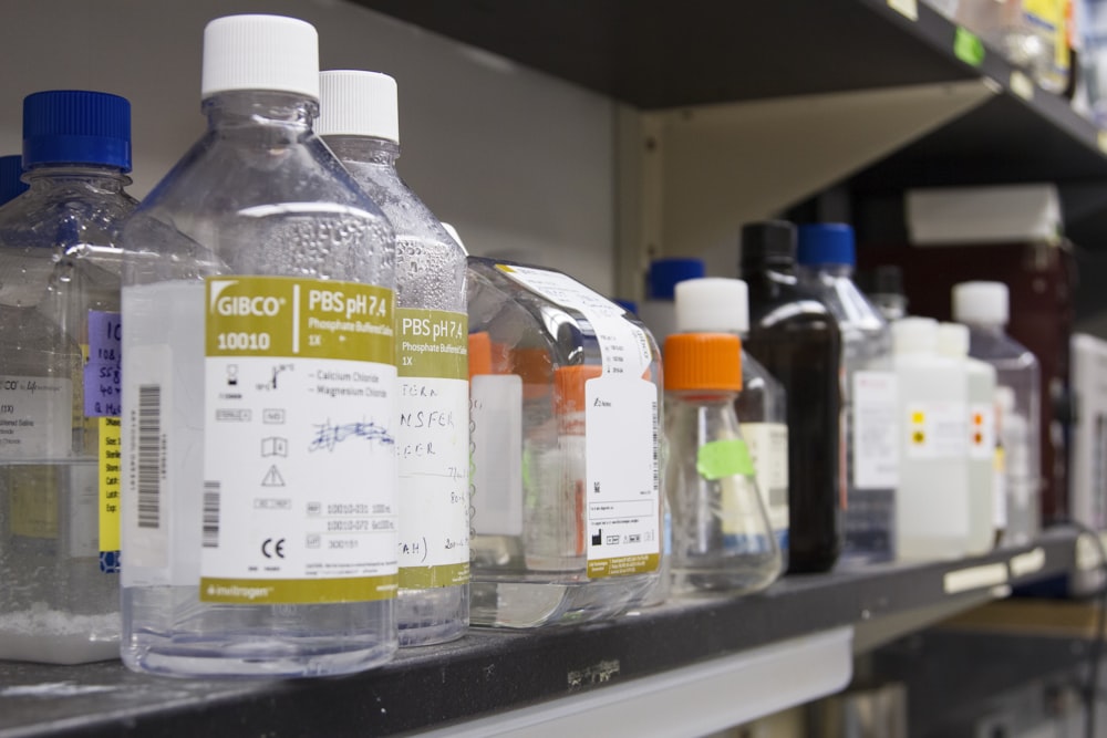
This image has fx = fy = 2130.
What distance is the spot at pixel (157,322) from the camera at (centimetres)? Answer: 80.3
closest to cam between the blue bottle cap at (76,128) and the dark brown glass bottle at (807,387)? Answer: blue bottle cap
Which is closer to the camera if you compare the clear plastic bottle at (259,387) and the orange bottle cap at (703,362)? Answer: clear plastic bottle
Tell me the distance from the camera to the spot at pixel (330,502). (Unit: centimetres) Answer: 77.7
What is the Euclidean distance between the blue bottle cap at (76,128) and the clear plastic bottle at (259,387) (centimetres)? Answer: 16.0
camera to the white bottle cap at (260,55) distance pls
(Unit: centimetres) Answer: 80.3
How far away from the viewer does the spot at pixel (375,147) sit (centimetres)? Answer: 89.2
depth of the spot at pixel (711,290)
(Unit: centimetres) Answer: 112.8
